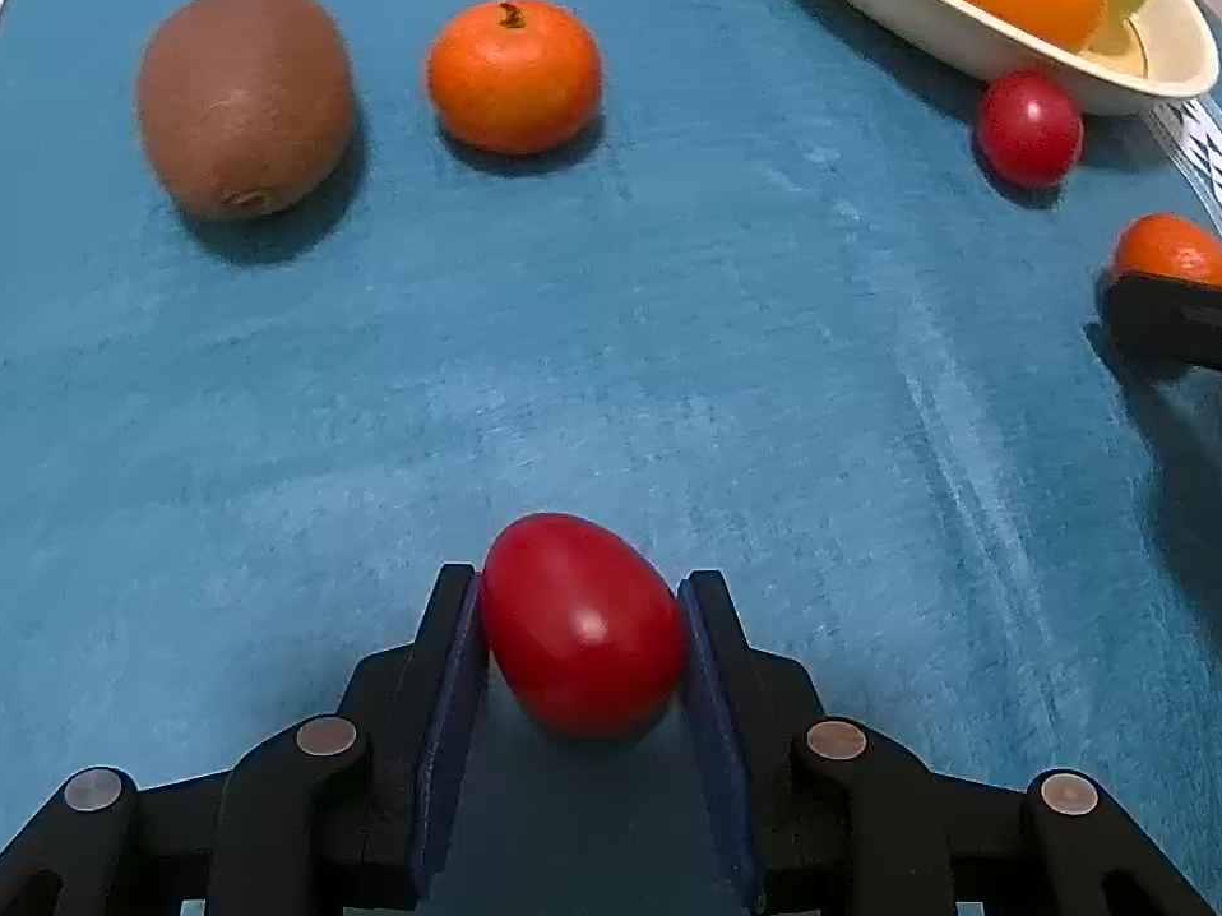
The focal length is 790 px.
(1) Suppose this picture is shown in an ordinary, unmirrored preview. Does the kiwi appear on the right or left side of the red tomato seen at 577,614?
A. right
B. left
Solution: B
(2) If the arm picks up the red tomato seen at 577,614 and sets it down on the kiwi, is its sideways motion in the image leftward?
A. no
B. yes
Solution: B
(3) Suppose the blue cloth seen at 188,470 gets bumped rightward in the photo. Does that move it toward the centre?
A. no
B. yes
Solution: B
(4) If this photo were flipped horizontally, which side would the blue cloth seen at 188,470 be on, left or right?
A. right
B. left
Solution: A
